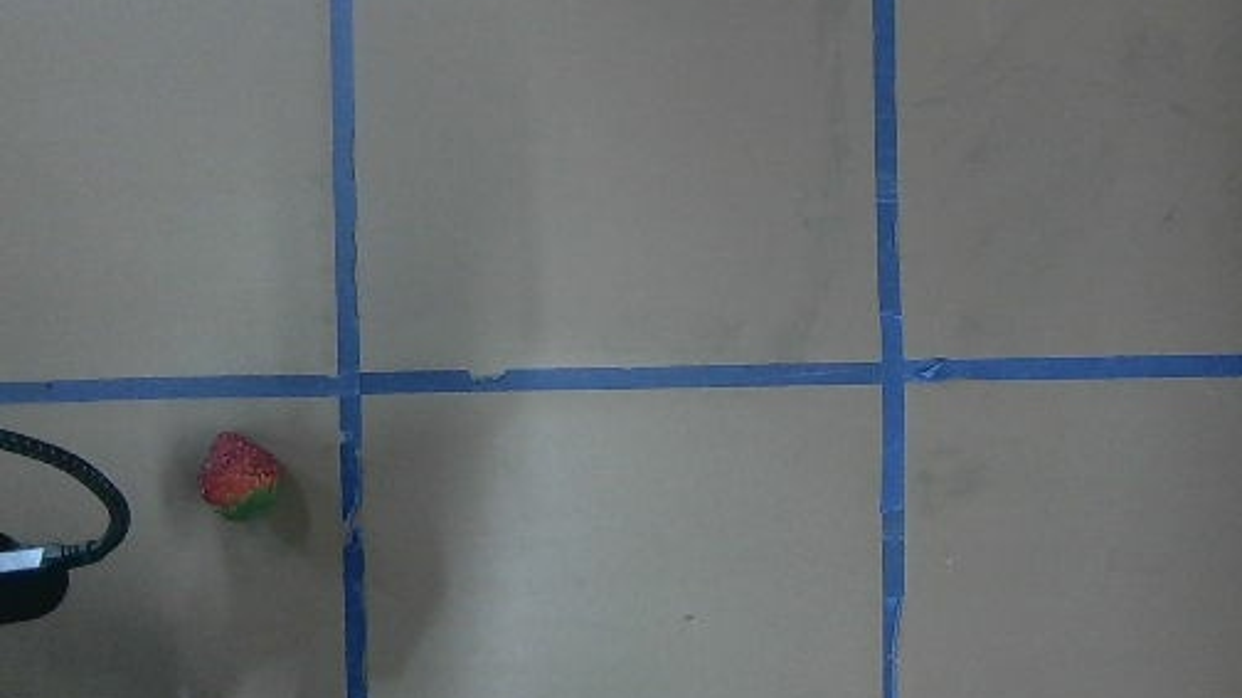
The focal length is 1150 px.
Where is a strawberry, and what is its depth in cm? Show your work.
Pixel: (237, 477)
Edge pixels: (205, 457), (273, 502)
Size in pixels = √((273 - 205)² + (502 - 457)²) = 82 px
Physical size ≈ 3.4 cm
Distance from the camera = focal length × physical size / size in pixels = 1150 × 3.4 / 82 = 47.7 cm
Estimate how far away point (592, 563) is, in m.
0.514
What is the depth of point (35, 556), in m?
0.424
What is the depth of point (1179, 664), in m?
0.510
